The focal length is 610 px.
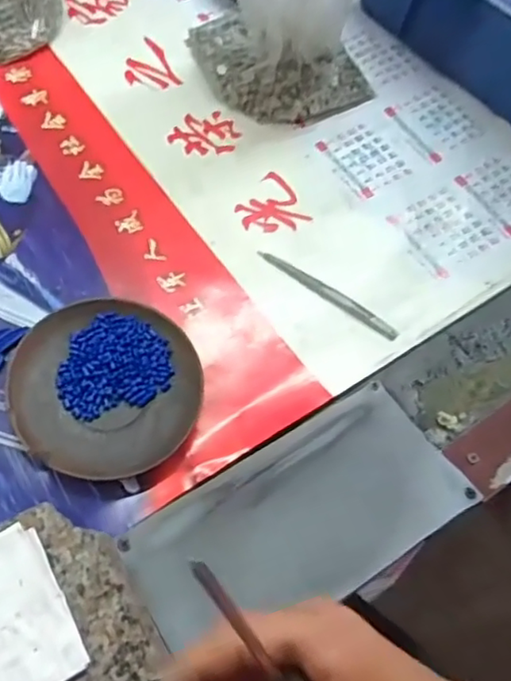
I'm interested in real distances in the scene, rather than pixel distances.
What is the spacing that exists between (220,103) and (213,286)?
168 millimetres

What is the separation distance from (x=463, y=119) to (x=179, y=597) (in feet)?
1.439

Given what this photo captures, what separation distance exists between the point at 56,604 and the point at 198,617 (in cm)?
7.8

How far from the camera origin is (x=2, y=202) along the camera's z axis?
418 mm

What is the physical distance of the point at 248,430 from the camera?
37.6cm

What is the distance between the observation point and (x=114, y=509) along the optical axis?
33.2 cm

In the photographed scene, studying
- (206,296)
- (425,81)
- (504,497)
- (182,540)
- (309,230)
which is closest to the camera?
(182,540)

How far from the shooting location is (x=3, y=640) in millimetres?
269

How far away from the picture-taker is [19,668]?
0.871 feet

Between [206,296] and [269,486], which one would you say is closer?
[269,486]

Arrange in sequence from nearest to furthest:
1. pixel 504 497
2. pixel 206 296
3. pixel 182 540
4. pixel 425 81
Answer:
pixel 182 540 → pixel 206 296 → pixel 425 81 → pixel 504 497

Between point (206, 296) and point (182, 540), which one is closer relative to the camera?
point (182, 540)

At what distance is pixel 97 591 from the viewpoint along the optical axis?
0.958ft

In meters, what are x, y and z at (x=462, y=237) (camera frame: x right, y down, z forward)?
(0.145, -0.072, 0.483)

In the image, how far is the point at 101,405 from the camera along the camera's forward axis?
0.357m

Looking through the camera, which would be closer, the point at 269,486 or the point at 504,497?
the point at 269,486

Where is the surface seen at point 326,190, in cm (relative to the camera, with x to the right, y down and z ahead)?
(4.8, -10.9, 47.8)

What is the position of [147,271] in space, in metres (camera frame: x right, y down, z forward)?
(-0.076, -0.046, 0.417)

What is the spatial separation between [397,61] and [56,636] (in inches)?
20.27

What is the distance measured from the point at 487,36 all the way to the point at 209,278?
28.9 cm

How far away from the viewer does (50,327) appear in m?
0.369

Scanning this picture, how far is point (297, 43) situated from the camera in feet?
1.543
